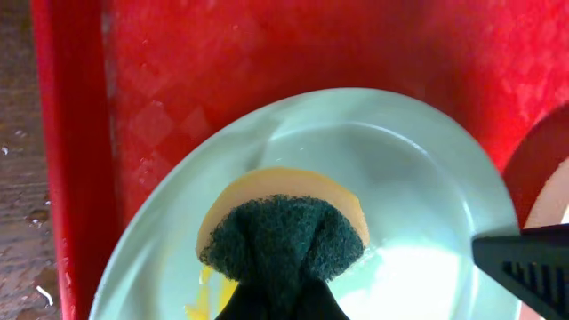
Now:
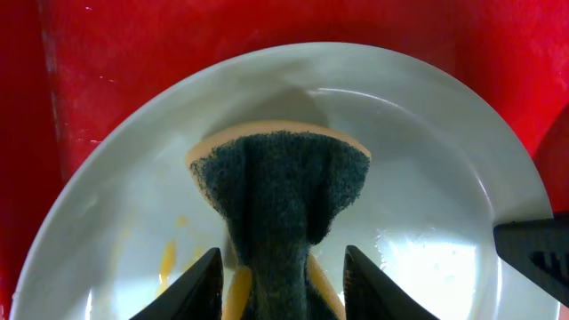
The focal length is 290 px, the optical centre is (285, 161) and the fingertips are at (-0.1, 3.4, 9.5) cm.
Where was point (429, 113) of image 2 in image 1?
[426, 142]
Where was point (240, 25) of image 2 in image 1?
[275, 61]
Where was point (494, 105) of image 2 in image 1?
[474, 134]
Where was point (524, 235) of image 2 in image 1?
[496, 248]
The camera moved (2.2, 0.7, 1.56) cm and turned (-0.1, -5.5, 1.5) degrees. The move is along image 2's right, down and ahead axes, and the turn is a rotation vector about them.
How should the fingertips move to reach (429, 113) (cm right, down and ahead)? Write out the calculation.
Same point in image 1: (426, 142)
Lens distortion: small
Corrected for the turn = (426, 142) rotated by (0.1, 5.5, -1.5) degrees = (462, 136)
Disparity in x = 462 - 429 = 33 px
Pixels from centre = 462 - 285 = 177 px
Depth = (focal length * move right - pixels from centre * move ahead) / disparity = (290 * 2.2 - 177 * 1.56) / 33 = (638 - 276.12) / 33 = 361.88 / 33 = 11.0 cm
Right of the camera = (x - centre x) * depth / focal length = (429 - 285) * 11.0 / 290 = 5.5 cm
Down from the camera = (y - centre y) * depth / focal length = (113 - 161) * 11.0 / 290 = -1.8 cm
Offset = (right, down, depth) - fingertips = (5.5, -1.8, 11.0) - (-0.1, 3.4, 9.5) = (5.6, -5.2, 1.5) cm
Would the fingertips close on that exact spot? no
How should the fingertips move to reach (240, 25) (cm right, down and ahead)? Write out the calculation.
Same point in image 1: (275, 61)
Lens distortion: small
Corrected for the turn = (275, 61) rotated by (0.1, 5.5, -1.5) degrees = (300, 60)
Disparity in x = 300 - 240 = 60 px
Pixels from centre = 300 - 285 = 15 px
Depth = (focal length * move right - pixels from centre * move ahead) / disparity = (290 * 2.2 - 15 * 1.56) / 60 = (638 - 23.4) / 60 = 614.6 / 60 = 10.2 cm
Right of the camera = (x - centre x) * depth / focal length = (240 - 285) * 10.2 / 290 = -1.6 cm
Down from the camera = (y - centre y) * depth / focal length = (25 - 161) * 10.2 / 290 = -4.8 cm
Offset = (right, down, depth) - fingertips = (-1.6, -4.8, 10.2) - (-0.1, 3.4, 9.5) = (-1.5, -8.2, 0.7) cm
Would the fingertips close on that exact spot? no
